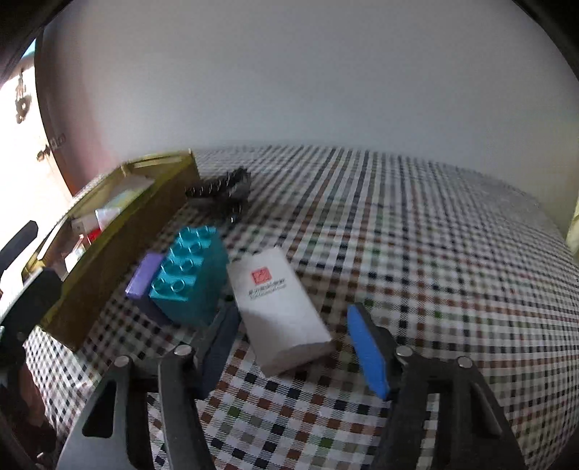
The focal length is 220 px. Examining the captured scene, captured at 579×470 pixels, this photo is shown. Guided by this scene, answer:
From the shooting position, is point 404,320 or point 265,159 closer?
point 404,320

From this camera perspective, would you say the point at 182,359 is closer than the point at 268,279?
Yes

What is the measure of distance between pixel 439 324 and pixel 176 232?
254mm

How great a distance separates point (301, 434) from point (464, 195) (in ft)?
1.056

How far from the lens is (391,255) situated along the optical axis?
0.171 metres

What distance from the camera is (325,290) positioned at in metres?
0.154

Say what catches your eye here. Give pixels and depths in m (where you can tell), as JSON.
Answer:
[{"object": "gold tin tray", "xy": [119, 235], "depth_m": 0.166}, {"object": "teal brick", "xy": [188, 268], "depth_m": 0.125}, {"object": "wooden door", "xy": [21, 109]}, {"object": "white box", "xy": [279, 307], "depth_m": 0.119}, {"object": "purple block", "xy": [143, 277], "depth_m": 0.124}, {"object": "checked cloth", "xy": [434, 253], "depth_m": 0.168}]

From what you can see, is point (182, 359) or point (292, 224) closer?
point (182, 359)

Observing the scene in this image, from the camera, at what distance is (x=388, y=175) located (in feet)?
0.882

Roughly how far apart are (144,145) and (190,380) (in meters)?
0.623

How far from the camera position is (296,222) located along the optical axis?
0.688ft

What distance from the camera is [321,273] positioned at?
16.6cm

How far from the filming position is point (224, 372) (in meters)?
0.116

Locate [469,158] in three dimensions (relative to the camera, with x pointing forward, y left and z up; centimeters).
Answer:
(27.0, -30.8, 15.6)

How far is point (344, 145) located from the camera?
0.341m

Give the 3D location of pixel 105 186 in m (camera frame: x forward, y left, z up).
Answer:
(0.272, 0.321, 0.107)

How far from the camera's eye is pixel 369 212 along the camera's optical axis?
0.214 metres

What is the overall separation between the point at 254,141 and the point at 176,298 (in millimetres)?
355
